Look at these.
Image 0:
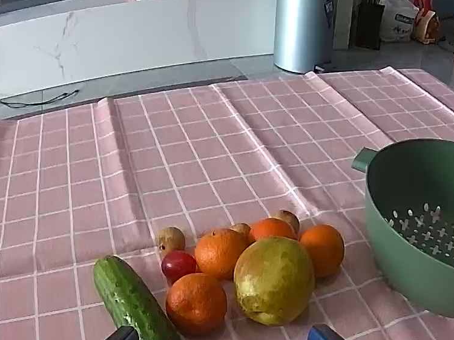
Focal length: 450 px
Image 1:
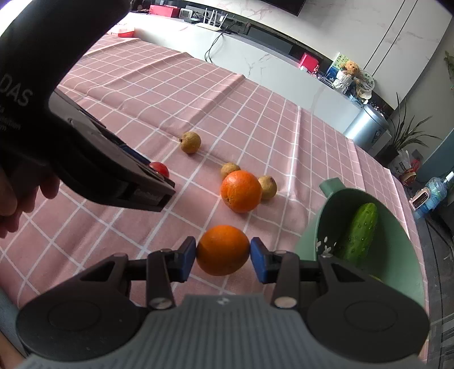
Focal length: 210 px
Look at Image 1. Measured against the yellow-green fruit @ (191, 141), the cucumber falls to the right in the image.
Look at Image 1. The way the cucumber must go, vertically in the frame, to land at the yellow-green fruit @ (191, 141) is up.
